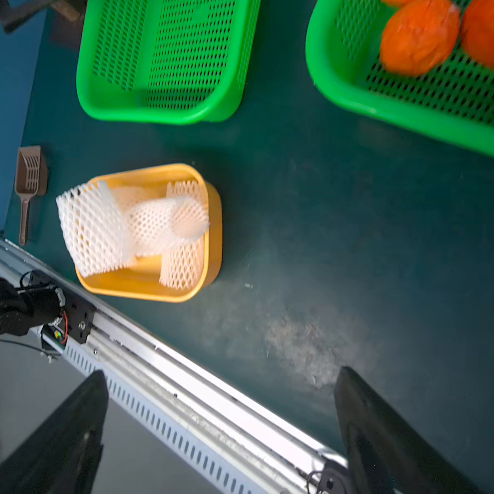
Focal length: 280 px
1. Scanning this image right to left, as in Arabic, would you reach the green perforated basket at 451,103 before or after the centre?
Before
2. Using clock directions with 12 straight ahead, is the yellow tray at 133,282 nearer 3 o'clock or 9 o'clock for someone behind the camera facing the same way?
9 o'clock
